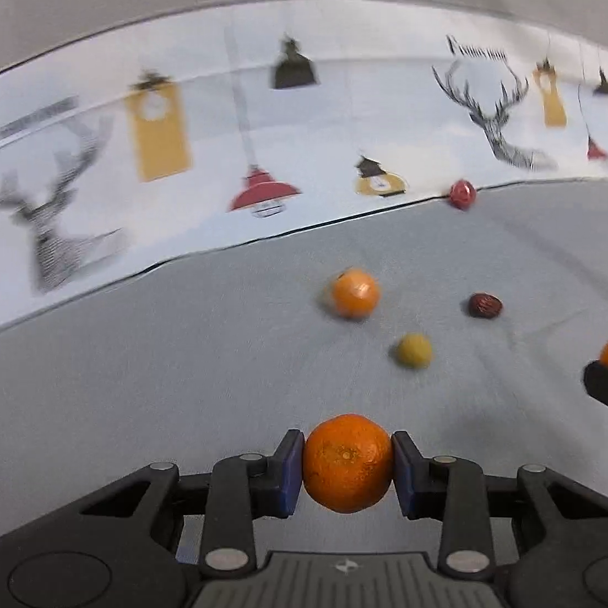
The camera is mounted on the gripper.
Splitting the photo down the middle, which half would be wrong to throw away if the small yellow-green round fruit at x=415, y=347 is needed, right or left? -> right
If the bare round orange at x=348, y=451 and the dark red wrinkled date-like fruit at x=482, y=305 were towed in a line straight toward the camera, would the bare round orange at x=348, y=451 be in front? -> yes
With x increasing toward the image's left edge, which of the dark red wrinkled date-like fruit at x=482, y=305 or the bare round orange at x=348, y=451 has the larger x? -> the bare round orange
A curtain drawn sideways across the camera's view hides the bare round orange at x=348, y=451 sooner than the small red round fruit at x=464, y=193. Was it drawn from the right or left? -> left
If the image is read out row by row starting from the top, is the small red round fruit at x=464, y=193 reached before the small yellow-green round fruit at x=415, y=347? -> yes
Does the dark red wrinkled date-like fruit at x=482, y=305 fail to be nearer the lens than the bare round orange at x=348, y=451? -> yes
